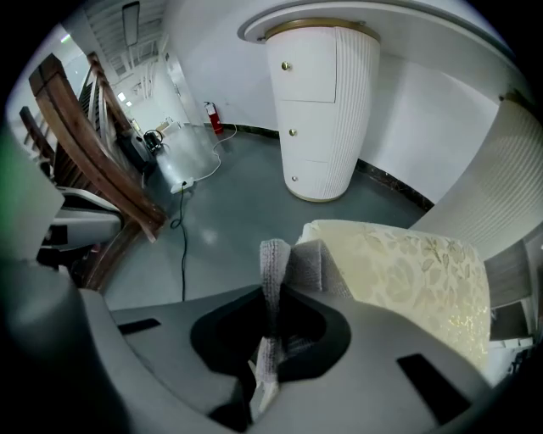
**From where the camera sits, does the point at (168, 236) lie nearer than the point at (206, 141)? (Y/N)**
Y.

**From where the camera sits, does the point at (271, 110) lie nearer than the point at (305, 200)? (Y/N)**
N.

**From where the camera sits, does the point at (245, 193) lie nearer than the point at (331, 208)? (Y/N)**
N.

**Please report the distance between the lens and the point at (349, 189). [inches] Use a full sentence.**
Looking through the camera, the point at (349, 189) is about 28.5 in away.

